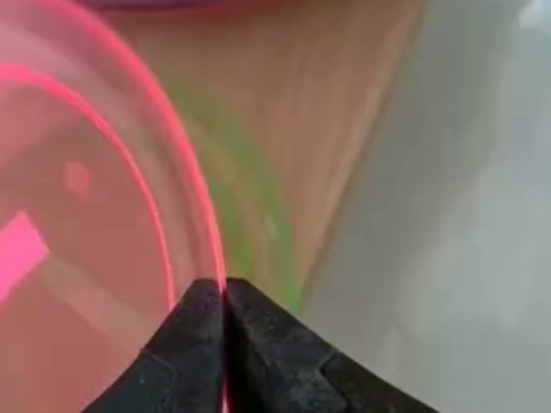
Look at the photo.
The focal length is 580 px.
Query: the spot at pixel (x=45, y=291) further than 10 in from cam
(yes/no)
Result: no
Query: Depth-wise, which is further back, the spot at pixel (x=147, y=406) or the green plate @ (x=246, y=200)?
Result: the green plate @ (x=246, y=200)
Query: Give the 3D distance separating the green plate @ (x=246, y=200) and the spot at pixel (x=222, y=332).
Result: 9.8 cm
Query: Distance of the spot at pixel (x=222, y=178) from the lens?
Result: 18.1 cm
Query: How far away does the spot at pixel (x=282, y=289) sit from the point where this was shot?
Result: 16.9 cm
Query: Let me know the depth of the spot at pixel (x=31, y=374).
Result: 14.4 cm
